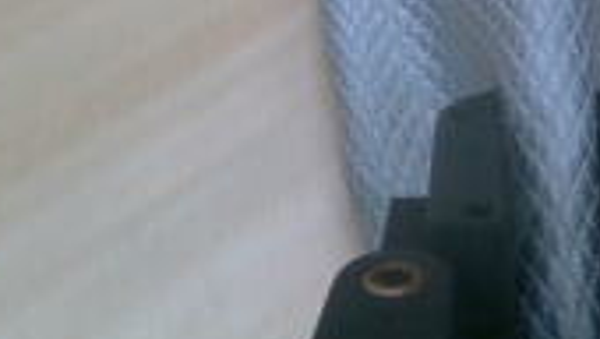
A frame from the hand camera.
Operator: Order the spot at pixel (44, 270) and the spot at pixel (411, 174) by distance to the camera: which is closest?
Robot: spot at pixel (411, 174)
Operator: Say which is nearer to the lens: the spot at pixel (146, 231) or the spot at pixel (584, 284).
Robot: spot at pixel (584, 284)
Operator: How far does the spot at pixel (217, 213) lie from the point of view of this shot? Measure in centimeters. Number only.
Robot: 13.5
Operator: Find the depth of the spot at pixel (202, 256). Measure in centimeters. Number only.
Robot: 13.3
